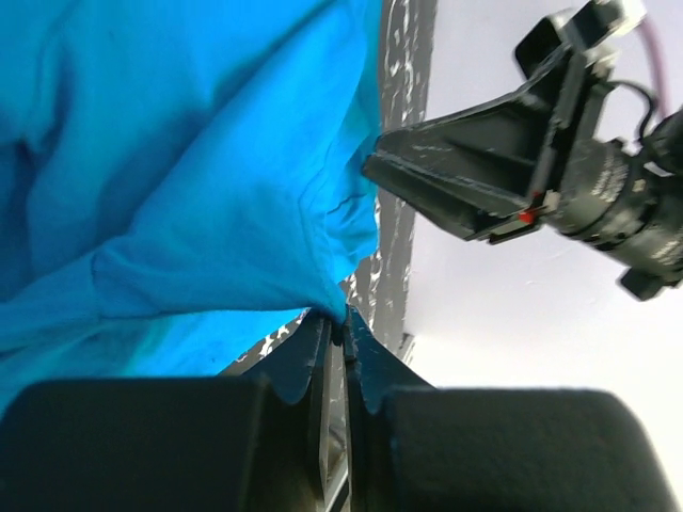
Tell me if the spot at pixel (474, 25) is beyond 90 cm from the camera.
No.
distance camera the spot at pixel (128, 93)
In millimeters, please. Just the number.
109
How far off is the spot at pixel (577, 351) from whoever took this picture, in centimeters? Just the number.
52.4
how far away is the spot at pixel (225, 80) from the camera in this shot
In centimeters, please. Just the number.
14.2
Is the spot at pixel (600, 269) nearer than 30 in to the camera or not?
Yes.
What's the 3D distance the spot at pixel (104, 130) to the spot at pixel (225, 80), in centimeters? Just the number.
5.1
